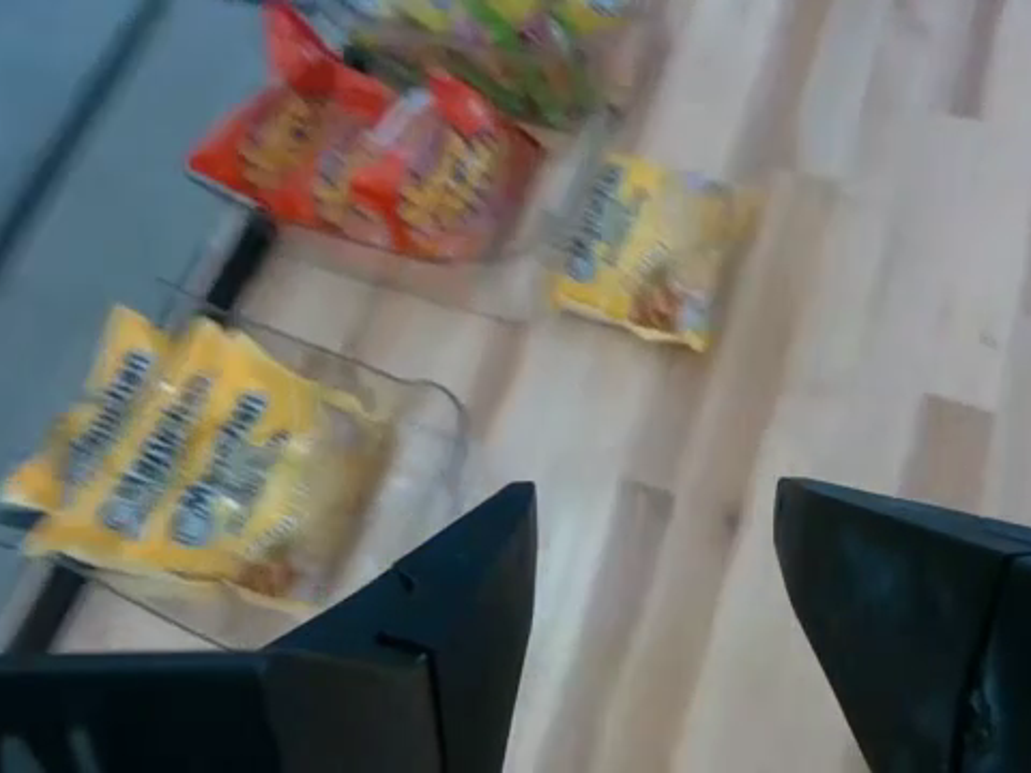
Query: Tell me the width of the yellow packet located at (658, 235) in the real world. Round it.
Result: 0.11m.
